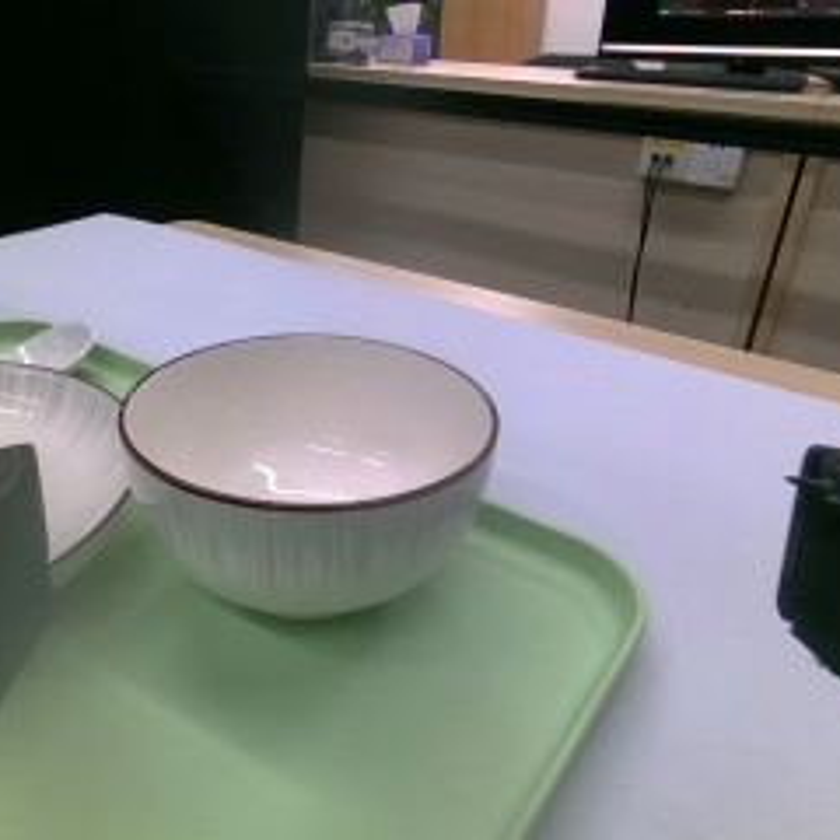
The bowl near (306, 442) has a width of 0.10 metres.
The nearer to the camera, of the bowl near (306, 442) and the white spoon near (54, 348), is the bowl.
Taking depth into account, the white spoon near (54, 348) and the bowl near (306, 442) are 0.18 metres apart.
